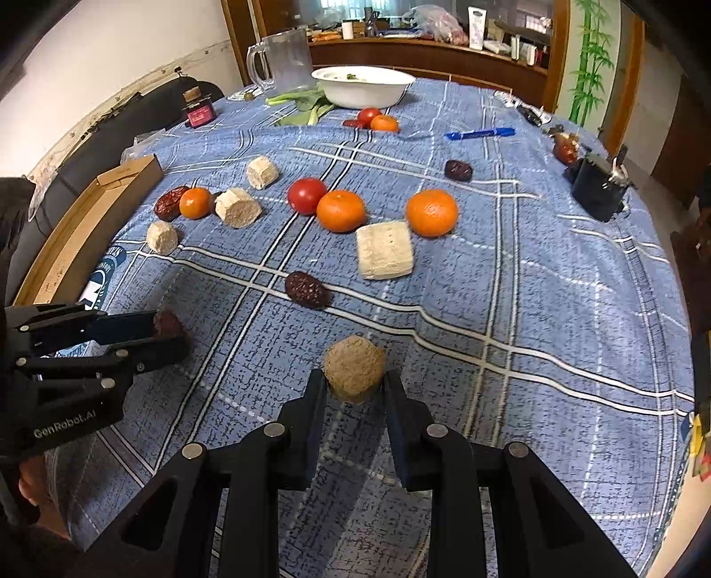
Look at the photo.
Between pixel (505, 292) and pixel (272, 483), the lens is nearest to pixel (272, 483).
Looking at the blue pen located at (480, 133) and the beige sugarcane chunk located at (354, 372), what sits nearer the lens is the beige sugarcane chunk.
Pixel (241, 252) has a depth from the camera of 19.1 centimeters.
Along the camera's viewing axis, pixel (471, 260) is 16.8 centimeters out.
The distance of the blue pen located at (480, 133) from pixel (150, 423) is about 43.2 centimeters.
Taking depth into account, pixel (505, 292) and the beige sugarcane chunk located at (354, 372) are 10.8 centimeters apart.
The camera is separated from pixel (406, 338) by 14.4 centimeters.
